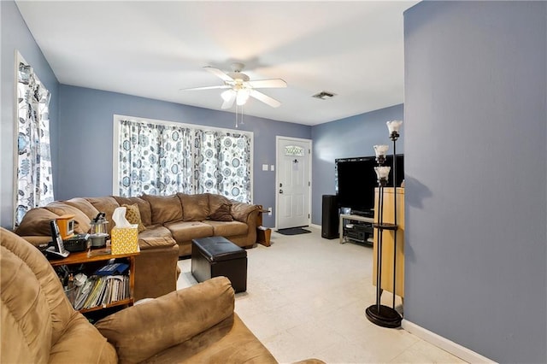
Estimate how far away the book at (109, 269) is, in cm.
182.6
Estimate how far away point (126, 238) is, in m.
1.749
